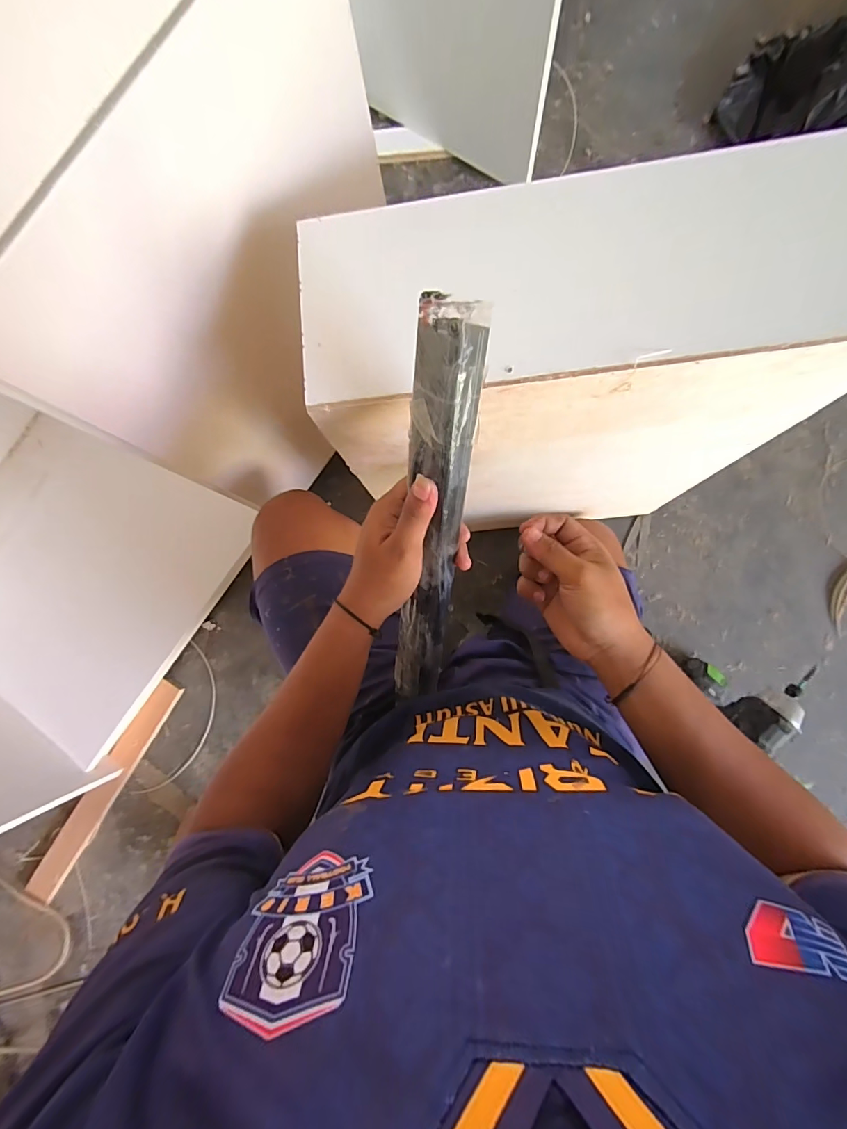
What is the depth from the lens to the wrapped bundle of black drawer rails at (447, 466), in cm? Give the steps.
Edge pixels: (455, 299), (423, 694)
Actual span parallel to the image plane ≈ 31.8 cm
Apparent span = √((455 - 423)² + (694 - 299)²) = 396 px
Focal length ≈ 450 px
Depth = focal length × actual span / apparent span = 450 × 31.8 / 396 = 36.1 cm
